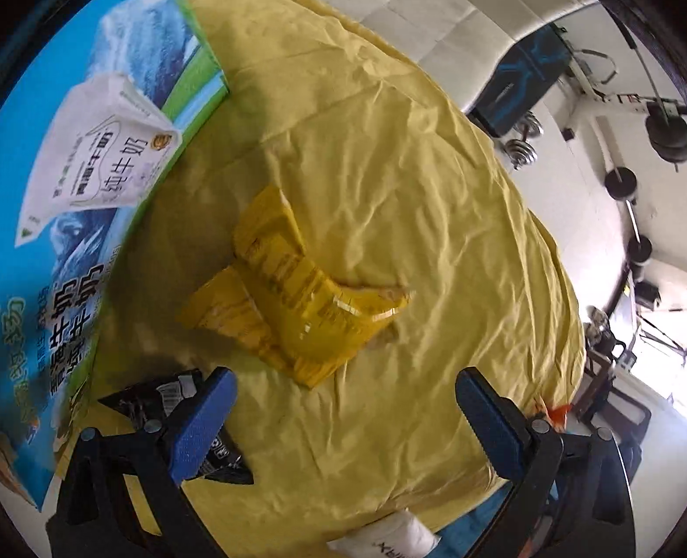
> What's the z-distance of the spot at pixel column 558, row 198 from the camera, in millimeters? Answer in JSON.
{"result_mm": 1008}
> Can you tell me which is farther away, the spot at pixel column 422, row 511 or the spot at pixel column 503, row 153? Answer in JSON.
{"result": "spot at pixel column 503, row 153"}
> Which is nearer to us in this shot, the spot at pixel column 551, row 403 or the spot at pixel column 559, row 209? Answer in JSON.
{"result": "spot at pixel column 551, row 403"}
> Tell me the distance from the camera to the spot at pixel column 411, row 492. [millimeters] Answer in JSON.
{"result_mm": 223}
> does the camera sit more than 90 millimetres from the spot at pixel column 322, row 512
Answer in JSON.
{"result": true}
